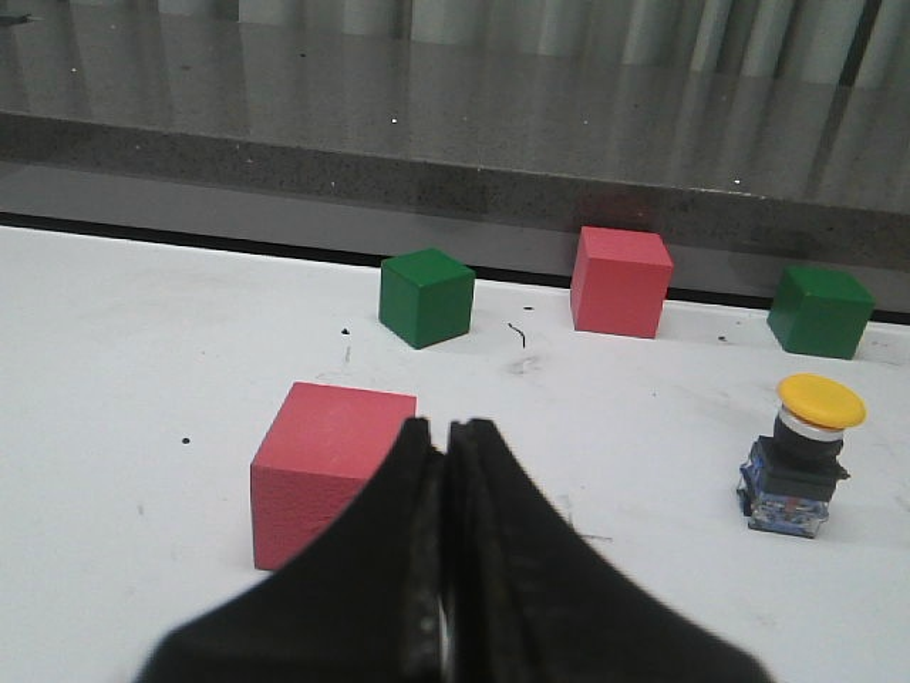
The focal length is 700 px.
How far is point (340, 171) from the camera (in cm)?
55.9
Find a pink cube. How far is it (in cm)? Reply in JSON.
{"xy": [623, 266], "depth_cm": 49.3}
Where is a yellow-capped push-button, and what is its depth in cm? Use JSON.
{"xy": [816, 399], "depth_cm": 32.7}
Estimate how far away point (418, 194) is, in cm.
56.2
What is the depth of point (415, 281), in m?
0.46
